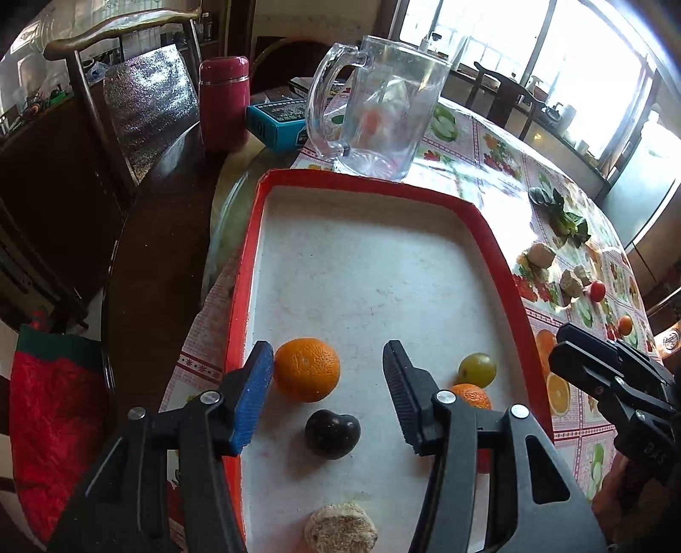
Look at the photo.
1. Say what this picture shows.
Black gripper fingers reach over a white tray with a red rim that holds several pieces of produce on a table.
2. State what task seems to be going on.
Picking up or sorting produce
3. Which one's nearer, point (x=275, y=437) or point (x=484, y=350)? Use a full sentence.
Comparing point (x=275, y=437) and point (x=484, y=350), the smaller distance from the camera belongs to point (x=275, y=437).
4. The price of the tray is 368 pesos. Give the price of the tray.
The tray's price is 368 pesos.
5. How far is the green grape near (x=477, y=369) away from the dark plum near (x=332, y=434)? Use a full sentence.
The segment joining the green grape near (x=477, y=369) and the dark plum near (x=332, y=434) has a length of 10.0 centimetres.
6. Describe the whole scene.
A white tray with a red rim sits on a table partly covered by a patterned cloth, with an orange, a dark round fruit and a green one among the items on it. A clear pitcher and a red container stand beyond the tray, and more small produce lies on the cloth to the right. Chairs and a bright window are in the background, and black gripper fingers are in the foreground.
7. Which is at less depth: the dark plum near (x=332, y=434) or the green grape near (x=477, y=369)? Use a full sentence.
Of the dark plum near (x=332, y=434) and the green grape near (x=477, y=369), nearest the camera position is the dark plum.
